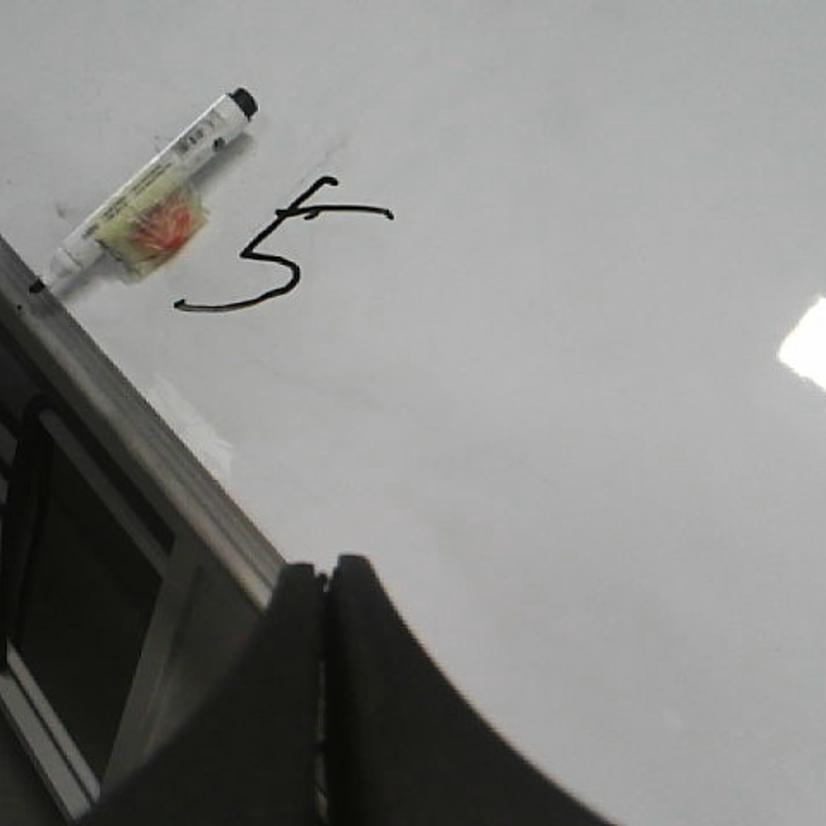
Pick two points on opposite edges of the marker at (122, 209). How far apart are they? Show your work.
Physical span ≈ 14.0 cm
Edges: (31, 291), (251, 96)
Apparent span = √((251 - 31)² + (291 - 96)²) = 294 px
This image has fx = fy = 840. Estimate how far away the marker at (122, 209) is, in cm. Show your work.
Depth = focal length × physical span / apparent span = 840 × 14.0 / 294 = 40.0 cm
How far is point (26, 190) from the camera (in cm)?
43.3
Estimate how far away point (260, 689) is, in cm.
8.0
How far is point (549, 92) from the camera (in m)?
0.355
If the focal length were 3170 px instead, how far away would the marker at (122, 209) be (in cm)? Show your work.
Depth = focal length × physical span / apparent span = 3170 × 14.0 / 294 = 151.0 cm
